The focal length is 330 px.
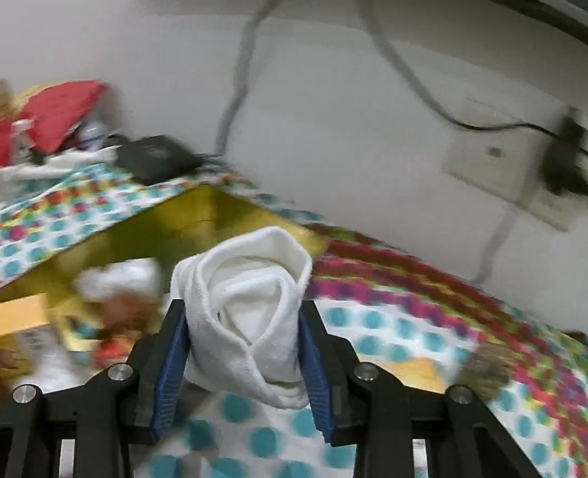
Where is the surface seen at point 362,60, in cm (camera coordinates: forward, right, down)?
(31.4, 7.9, -18.7)

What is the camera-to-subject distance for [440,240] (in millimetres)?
373

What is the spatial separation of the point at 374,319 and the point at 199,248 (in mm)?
186

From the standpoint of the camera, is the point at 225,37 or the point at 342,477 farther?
the point at 225,37

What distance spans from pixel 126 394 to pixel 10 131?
24.44 inches

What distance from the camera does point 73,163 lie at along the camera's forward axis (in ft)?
1.382

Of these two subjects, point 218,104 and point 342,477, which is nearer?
point 342,477

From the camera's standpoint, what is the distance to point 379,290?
328 mm

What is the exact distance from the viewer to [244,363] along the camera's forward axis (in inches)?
3.17

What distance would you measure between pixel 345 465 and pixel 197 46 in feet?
1.579

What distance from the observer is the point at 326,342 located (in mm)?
85

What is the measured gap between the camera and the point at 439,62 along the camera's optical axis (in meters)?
0.280

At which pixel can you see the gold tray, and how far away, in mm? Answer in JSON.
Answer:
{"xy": [201, 205], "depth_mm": 348}

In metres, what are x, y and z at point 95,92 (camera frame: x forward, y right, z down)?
(0.484, -0.351, -0.271)

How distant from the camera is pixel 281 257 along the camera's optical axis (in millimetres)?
100

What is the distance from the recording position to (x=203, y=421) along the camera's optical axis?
0.193 meters

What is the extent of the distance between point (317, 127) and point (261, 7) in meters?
0.162

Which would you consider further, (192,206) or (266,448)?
(192,206)

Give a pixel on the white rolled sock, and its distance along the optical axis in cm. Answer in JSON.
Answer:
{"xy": [249, 306], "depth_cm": 8.9}
